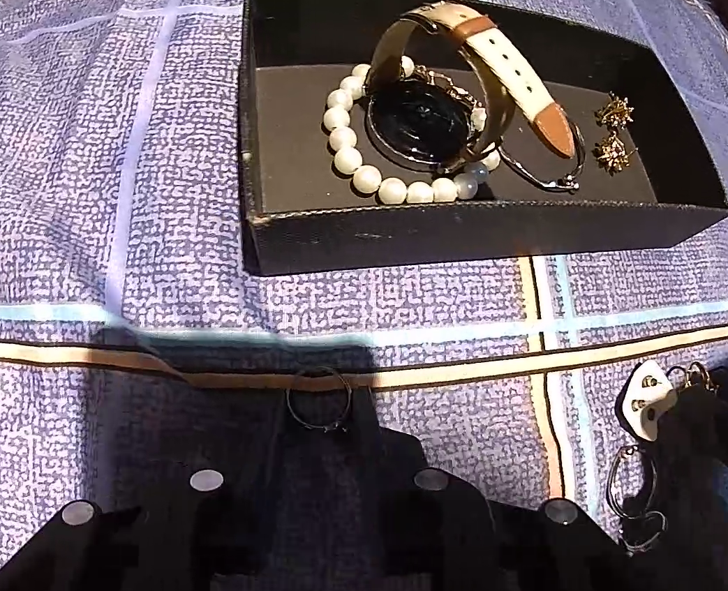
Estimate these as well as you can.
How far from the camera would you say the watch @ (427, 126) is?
15.0 centimetres
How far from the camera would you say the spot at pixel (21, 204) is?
11.7 centimetres
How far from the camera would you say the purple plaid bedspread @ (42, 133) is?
12.6 centimetres
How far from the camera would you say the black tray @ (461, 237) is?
12.6 centimetres
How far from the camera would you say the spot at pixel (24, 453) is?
9.7 centimetres
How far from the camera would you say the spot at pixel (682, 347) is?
15.5 centimetres
